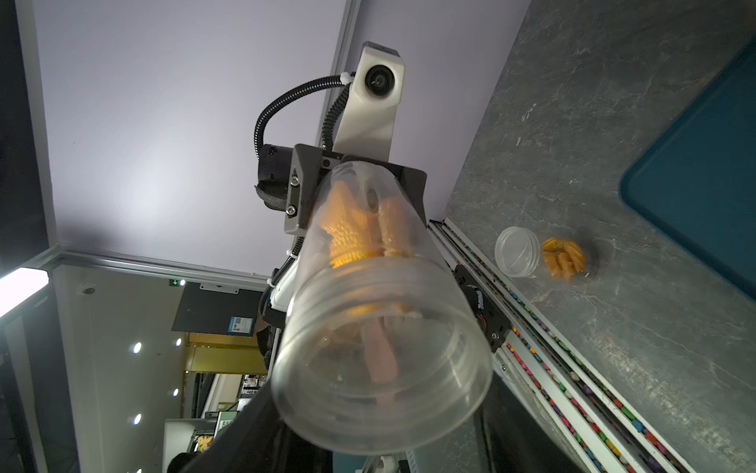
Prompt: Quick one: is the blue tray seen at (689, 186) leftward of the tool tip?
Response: No

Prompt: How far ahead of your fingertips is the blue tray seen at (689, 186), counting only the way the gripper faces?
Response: Roughly 224 millimetres

